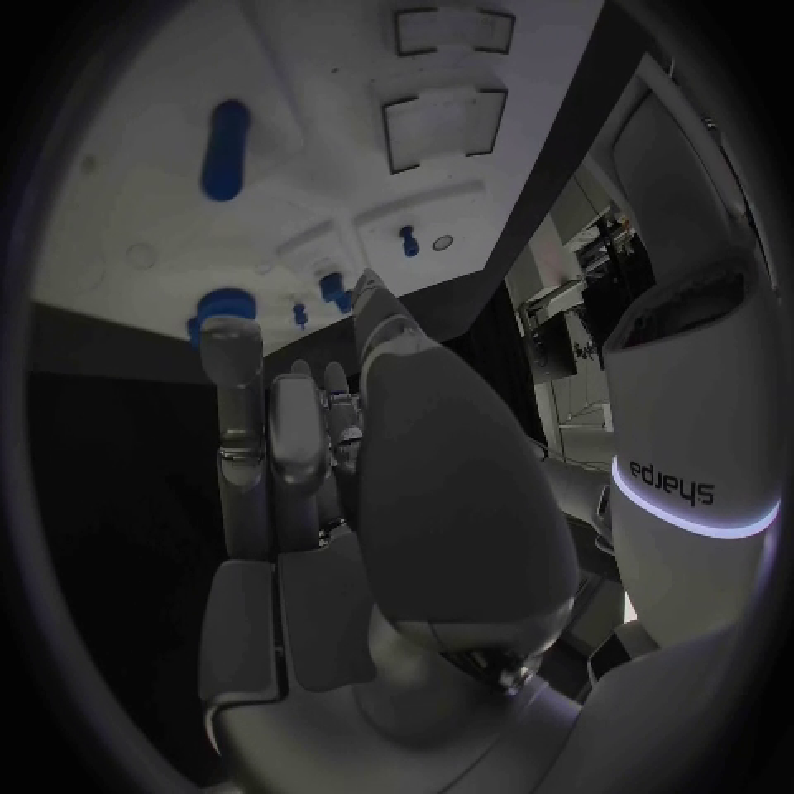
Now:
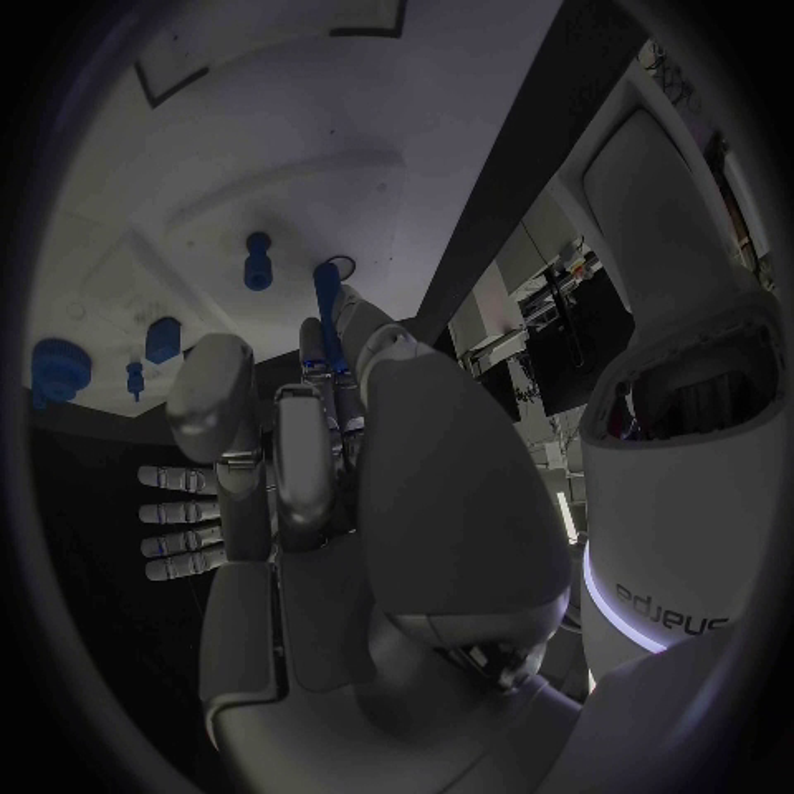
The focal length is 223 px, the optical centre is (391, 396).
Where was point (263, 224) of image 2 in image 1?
[410, 221]
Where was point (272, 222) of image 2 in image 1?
[414, 220]
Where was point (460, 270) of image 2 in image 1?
[515, 236]
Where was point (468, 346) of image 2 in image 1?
[525, 298]
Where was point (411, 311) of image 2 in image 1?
[479, 266]
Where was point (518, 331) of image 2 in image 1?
[576, 282]
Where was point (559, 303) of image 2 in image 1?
[613, 255]
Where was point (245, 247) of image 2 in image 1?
[400, 233]
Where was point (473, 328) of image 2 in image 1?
[529, 280]
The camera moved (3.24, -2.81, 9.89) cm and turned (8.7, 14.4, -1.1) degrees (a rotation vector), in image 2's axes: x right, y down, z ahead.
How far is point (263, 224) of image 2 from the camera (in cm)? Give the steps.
In image 1: (410, 221)
Lens distortion: too large to triangulate
Depth ≈ 8.0 cm
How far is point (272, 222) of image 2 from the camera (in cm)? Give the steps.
In image 1: (414, 220)
Lens distortion: too large to triangulate
Depth ≈ 8.1 cm
